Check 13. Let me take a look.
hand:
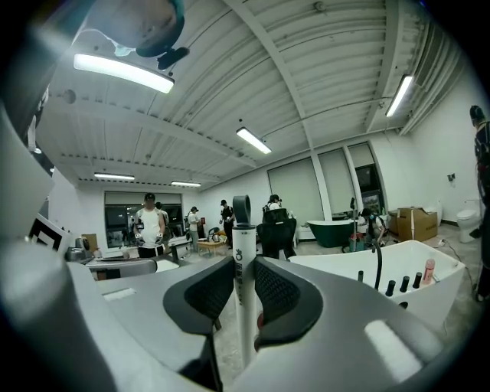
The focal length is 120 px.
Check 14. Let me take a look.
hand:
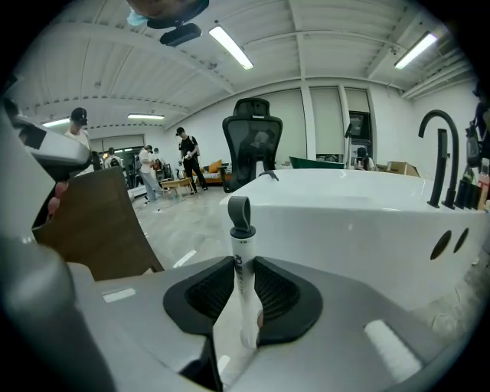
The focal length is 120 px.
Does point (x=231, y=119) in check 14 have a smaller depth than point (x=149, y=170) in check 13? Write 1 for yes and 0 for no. 1
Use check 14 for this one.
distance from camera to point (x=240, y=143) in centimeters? 85
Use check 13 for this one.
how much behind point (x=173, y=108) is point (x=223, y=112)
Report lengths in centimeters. 33
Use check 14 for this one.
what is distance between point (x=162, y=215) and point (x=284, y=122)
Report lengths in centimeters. 344
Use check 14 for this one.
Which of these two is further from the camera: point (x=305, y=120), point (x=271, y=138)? point (x=305, y=120)
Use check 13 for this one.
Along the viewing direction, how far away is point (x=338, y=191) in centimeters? 274
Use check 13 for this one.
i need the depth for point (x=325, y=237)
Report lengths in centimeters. 227
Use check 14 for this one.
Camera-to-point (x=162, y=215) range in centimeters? 164
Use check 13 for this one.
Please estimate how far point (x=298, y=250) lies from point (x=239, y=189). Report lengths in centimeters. 297
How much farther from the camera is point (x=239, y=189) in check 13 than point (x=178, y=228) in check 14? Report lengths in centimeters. 332
